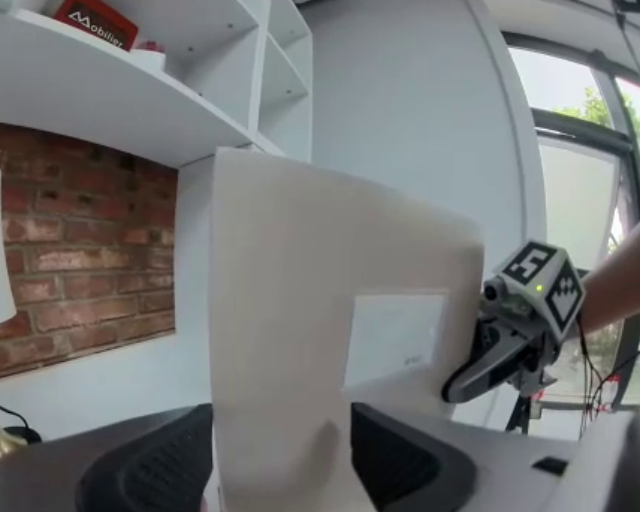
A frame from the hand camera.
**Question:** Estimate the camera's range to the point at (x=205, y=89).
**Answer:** 17.6 in.

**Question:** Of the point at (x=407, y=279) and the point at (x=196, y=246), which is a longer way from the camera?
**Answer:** The point at (x=196, y=246).

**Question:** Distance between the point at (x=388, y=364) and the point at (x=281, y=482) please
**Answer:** 3.9 in.

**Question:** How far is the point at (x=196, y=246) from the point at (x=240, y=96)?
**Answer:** 13.0 in.

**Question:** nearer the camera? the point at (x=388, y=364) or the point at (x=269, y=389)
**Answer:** The point at (x=269, y=389).

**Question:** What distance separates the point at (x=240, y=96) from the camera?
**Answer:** 16.1 in.

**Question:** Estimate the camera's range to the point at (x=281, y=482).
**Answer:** 3.6 in.

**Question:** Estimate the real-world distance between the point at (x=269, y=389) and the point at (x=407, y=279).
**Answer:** 4.0 in.

